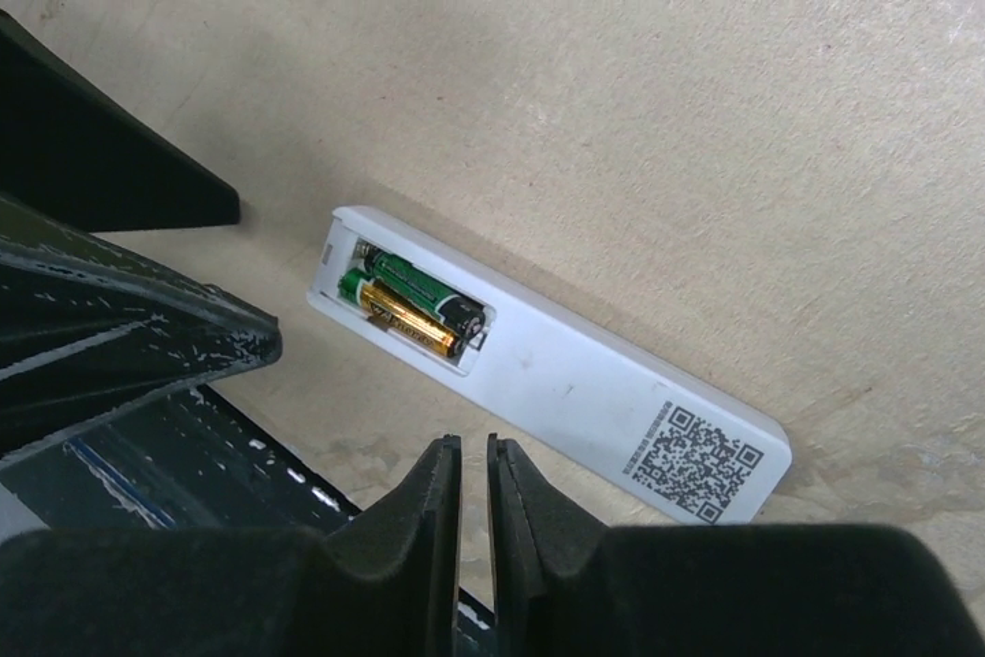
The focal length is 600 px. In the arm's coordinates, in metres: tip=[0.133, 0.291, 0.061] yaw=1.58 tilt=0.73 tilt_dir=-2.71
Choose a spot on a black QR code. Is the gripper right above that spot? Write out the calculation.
Black QR code: at (695, 466)
Where the gripper would land: (510, 411)
Error right in the picture ≈ 0.053 m
Error up in the picture ≈ -0.010 m
Picture right, in the arm's axes = (cos(yaw), sin(yaw)) = (cos(1.58), sin(1.58)) = (-0.009, 1.000)
Picture up, in the arm's axes = (-sin(yaw), cos(yaw)) = (-1.000, -0.009)
Move = error right · picture right + error up · picture up = 0.053 · (-0.009, 1.000) + (-0.010) · (-1.000, -0.009) = (0.010, 0.053) m
New position = tip + move = (0.133, 0.291) + (0.010, 0.053) = (0.143, 0.344) m
Length of the move = √(0.010² + 0.053²) = 0.054 m
Lined up (within 0.02 m)? 0.054 ≥ 0.02, so no
